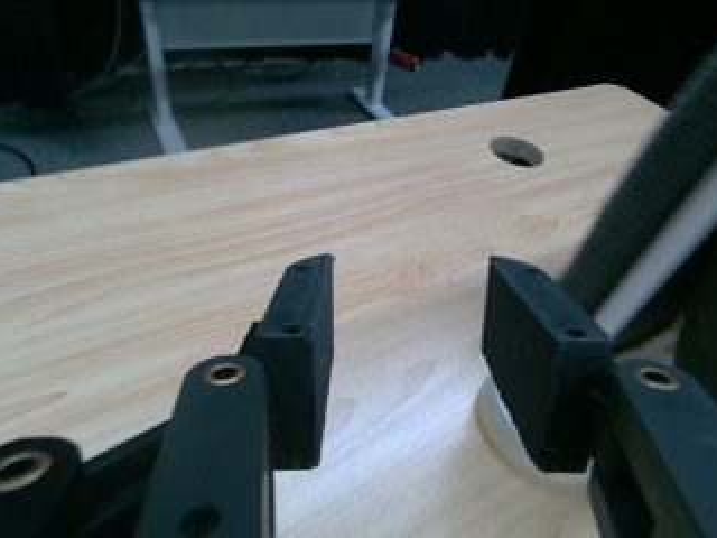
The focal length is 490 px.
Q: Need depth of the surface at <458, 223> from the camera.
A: 34.4 centimetres
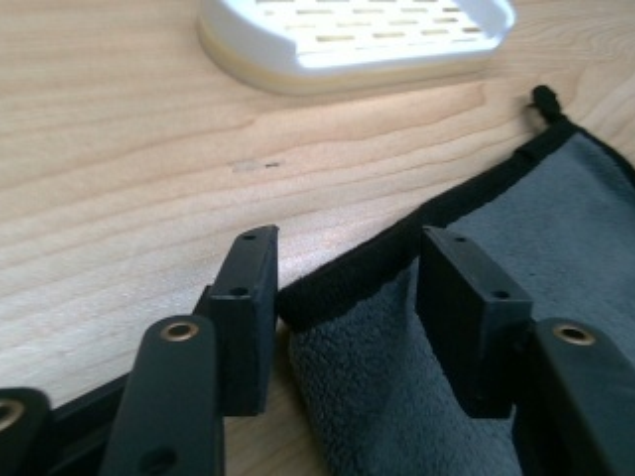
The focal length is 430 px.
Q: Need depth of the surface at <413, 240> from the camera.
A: 12.3 centimetres
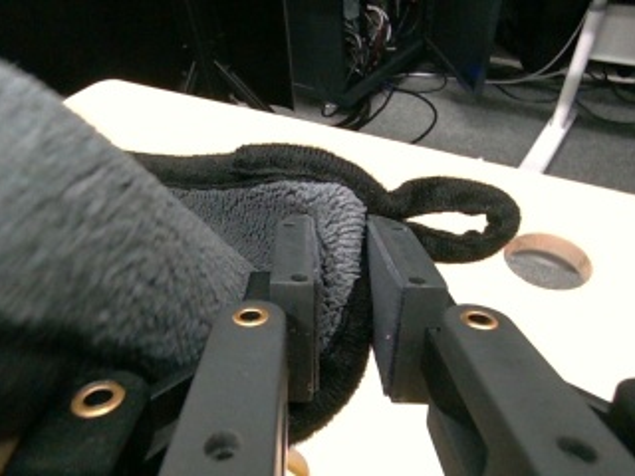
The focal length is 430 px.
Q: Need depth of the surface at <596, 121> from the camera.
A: 141.5 centimetres
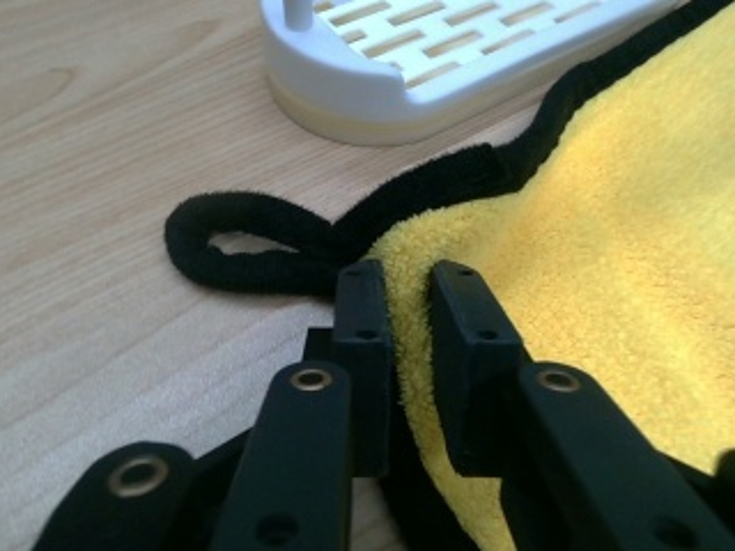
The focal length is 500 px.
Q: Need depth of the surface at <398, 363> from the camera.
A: 9.0 centimetres
